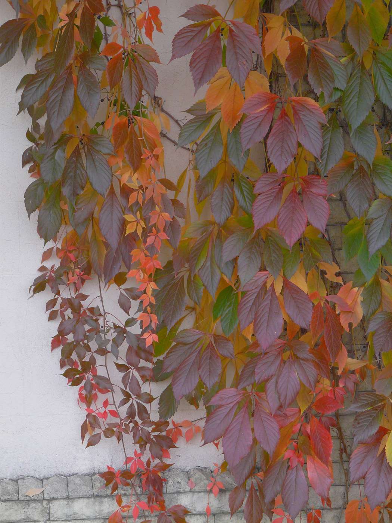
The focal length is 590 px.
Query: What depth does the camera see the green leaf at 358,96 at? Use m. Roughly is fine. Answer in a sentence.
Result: The camera's distance to the green leaf at 358,96 comes out to 1.03 metres.
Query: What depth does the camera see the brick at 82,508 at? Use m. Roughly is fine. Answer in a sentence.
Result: The camera's distance to the brick at 82,508 comes out to 1.35 metres.
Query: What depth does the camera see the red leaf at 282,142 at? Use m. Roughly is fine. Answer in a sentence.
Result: The camera's distance to the red leaf at 282,142 comes out to 0.95 metres.
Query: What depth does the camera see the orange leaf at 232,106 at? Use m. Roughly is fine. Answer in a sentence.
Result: The camera's distance to the orange leaf at 232,106 comes out to 1.01 metres.
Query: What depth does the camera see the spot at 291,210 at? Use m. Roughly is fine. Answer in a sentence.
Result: The camera's distance to the spot at 291,210 comes out to 0.96 metres.
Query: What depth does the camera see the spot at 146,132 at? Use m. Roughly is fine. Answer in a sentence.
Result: The camera's distance to the spot at 146,132 comes out to 1.09 metres.
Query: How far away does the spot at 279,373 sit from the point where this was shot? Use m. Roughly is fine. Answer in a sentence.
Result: The spot at 279,373 lies at roughly 1.00 metres from the camera.
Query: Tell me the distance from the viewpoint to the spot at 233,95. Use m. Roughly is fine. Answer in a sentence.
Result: In camera coordinates, the spot at 233,95 has a depth of 1.01 metres.
